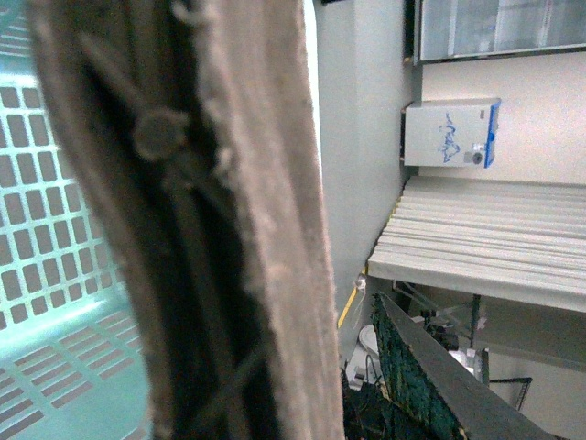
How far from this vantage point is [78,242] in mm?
304

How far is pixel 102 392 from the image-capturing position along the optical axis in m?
0.293

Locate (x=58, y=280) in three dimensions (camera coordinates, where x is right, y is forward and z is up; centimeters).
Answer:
(-18.8, 29.2, -4.5)

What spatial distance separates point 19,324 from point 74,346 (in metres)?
0.043

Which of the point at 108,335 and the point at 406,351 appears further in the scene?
the point at 108,335

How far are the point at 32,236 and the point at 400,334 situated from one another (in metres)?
0.297

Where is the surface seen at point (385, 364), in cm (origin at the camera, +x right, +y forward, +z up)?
(2.2, 8.4, -3.2)

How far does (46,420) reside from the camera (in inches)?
10.37

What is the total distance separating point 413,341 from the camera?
0.245 ft

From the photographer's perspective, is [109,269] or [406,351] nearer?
[406,351]

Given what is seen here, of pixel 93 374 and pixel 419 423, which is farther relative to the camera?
pixel 93 374

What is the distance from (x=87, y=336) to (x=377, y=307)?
29.1 centimetres

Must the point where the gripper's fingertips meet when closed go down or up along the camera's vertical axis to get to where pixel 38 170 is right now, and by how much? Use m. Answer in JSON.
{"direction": "up", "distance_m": 0.058}

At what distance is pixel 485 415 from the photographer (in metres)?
0.058

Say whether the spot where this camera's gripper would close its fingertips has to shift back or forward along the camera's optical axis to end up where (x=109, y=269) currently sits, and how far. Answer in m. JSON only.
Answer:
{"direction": "forward", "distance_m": 0.223}

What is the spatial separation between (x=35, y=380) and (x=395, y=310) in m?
0.299

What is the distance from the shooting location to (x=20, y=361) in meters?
0.267

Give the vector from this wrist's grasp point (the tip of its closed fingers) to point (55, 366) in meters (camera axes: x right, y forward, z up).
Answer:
(-0.194, 0.178, -0.091)

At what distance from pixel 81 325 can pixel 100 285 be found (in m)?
0.035

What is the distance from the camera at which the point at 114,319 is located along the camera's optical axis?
0.319 m

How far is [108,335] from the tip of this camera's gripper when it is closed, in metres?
0.279

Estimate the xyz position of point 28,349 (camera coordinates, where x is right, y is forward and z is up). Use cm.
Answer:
(-19.8, 27.2, -9.4)

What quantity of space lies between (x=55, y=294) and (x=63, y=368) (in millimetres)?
57

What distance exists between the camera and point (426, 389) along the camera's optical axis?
0.068 metres

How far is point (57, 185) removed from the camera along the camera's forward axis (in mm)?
285
